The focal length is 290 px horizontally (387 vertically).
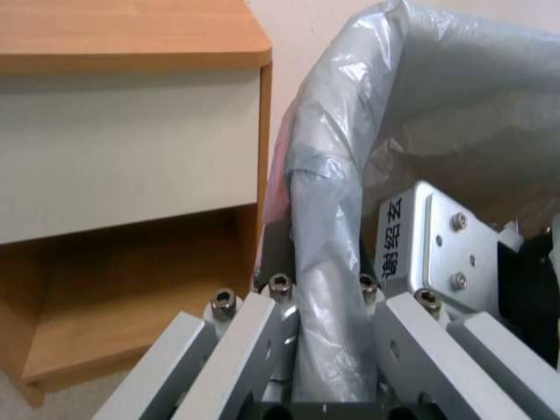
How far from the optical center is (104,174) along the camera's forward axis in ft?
1.025

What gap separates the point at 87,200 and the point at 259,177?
0.202 m

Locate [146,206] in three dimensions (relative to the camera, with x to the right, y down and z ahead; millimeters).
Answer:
(-166, -4, 347)

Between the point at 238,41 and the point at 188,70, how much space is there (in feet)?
0.188

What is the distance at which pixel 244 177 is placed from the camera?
37.0 centimetres

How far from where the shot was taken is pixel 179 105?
29.7 centimetres

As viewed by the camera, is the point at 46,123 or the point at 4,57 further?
the point at 46,123

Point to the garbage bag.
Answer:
(326, 245)

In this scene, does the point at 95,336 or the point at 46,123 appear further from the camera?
the point at 95,336

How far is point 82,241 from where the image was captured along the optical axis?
601 millimetres

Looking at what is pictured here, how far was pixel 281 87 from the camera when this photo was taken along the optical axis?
68.5 centimetres

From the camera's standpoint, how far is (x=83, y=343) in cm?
47.5

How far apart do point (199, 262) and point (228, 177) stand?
283 mm

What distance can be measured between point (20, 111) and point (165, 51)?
0.142 m

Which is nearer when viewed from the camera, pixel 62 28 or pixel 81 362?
pixel 62 28

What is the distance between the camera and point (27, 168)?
0.937ft

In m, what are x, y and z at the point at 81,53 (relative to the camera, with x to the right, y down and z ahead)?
(-0.172, -0.102, 0.241)

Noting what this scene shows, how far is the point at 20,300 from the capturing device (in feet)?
1.471
